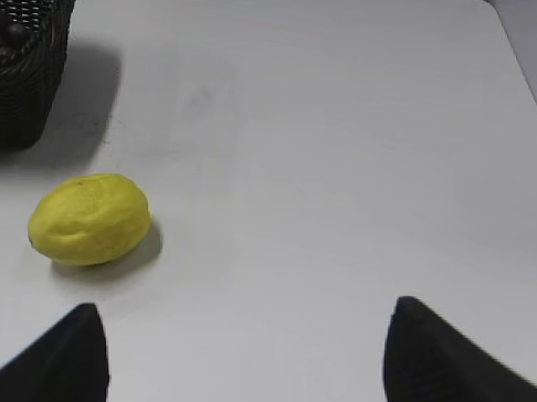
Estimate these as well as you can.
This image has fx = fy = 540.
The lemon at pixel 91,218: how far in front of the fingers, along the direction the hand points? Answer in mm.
234 millimeters

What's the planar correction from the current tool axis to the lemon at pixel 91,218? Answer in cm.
left by 10.1 centimeters, then down by 6.6 centimeters

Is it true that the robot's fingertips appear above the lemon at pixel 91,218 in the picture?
no

